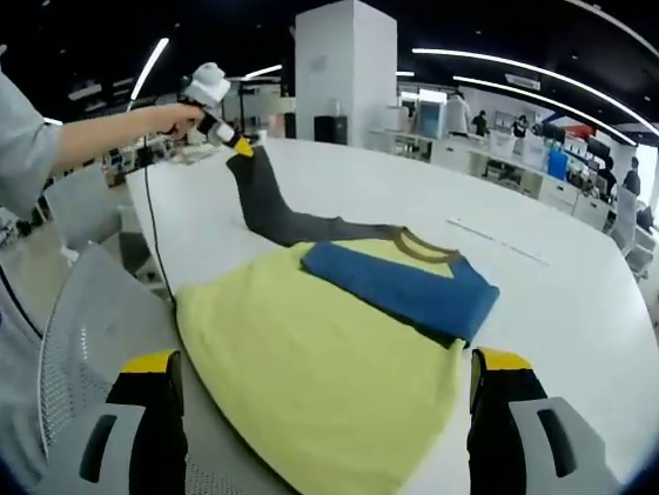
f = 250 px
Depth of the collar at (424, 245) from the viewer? About 46.1cm from the camera.
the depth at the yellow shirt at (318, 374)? I'd say 24.1cm.
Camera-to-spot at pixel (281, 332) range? 28.9cm or so.
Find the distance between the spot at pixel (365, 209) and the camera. That's 60.9cm.
